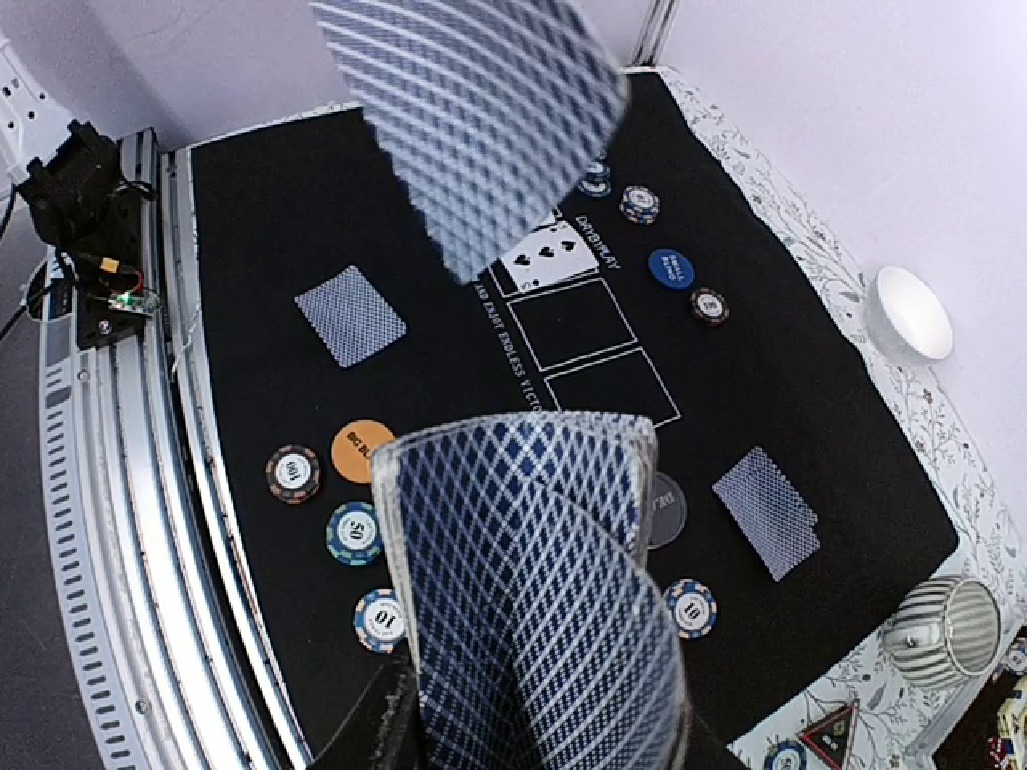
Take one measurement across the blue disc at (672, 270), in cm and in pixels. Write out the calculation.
Real size ≈ 4.7 cm
Opposite edges: (654, 252), (688, 286)
Size in the image = sqrt((688 - 654)^2 + (286 - 252)^2) = 48 px
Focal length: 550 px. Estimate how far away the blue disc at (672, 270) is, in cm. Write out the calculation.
Distance = focal length * real size / size in the image = 550 * 4.7 / 48 = 53.9 cm
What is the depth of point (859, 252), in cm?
57.4
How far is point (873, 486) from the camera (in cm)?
43.3
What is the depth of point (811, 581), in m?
0.38
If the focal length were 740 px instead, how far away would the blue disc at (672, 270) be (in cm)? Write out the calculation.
Distance = focal length * real size / size in the image = 740 * 4.7 / 48 = 72.5 cm
